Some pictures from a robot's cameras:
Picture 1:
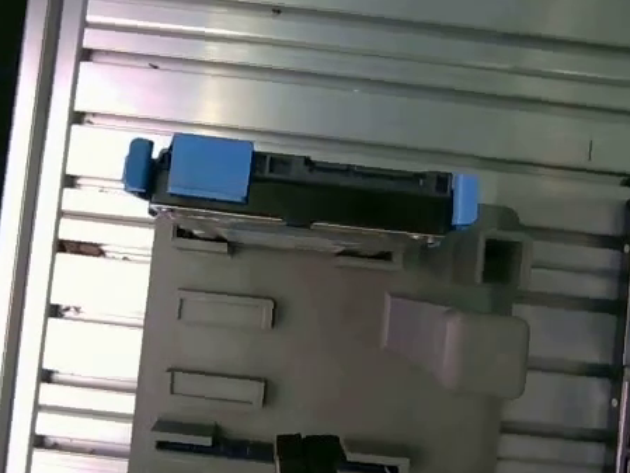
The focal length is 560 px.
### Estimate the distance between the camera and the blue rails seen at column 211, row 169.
0.181 meters

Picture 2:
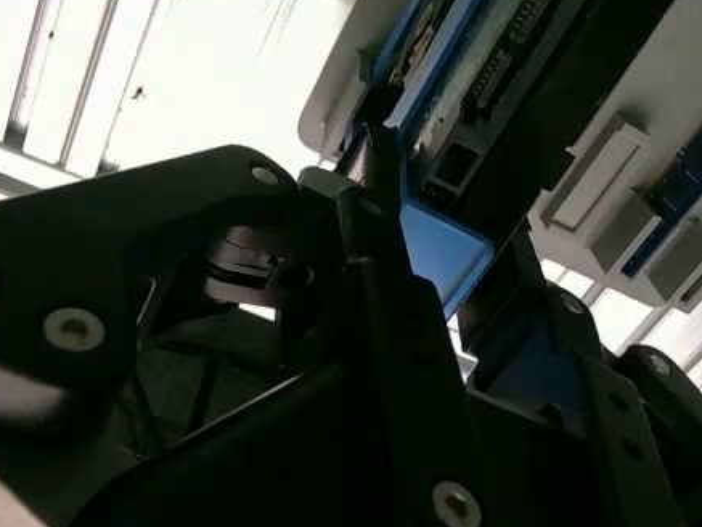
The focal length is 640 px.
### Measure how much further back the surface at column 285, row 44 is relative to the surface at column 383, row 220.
0.148 meters

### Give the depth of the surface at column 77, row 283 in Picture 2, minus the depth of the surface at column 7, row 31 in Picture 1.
-1.062 meters

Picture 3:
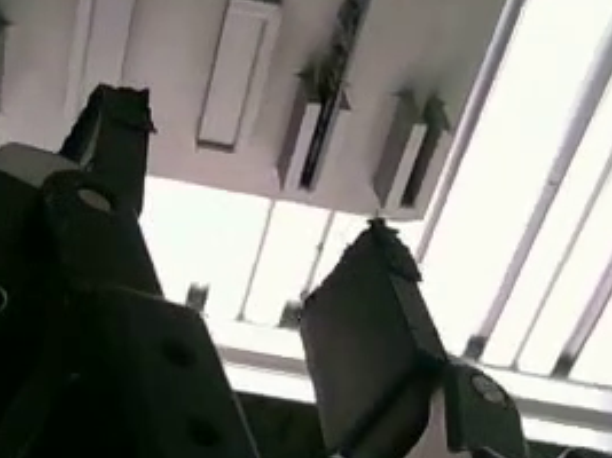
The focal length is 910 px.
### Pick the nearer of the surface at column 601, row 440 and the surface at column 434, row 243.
the surface at column 434, row 243

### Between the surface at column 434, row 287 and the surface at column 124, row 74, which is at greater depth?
the surface at column 434, row 287

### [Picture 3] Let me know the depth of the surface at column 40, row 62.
0.305 meters

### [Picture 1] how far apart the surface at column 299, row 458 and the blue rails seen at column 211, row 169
0.093 meters

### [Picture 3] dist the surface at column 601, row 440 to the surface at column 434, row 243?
0.134 meters

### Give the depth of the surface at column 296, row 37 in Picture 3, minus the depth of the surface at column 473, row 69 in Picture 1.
-0.047 meters

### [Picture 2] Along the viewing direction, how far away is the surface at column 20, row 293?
0.068 meters

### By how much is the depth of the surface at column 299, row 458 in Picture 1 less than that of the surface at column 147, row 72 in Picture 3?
0.172 meters

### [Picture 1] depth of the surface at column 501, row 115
0.357 meters

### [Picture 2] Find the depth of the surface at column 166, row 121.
0.278 meters

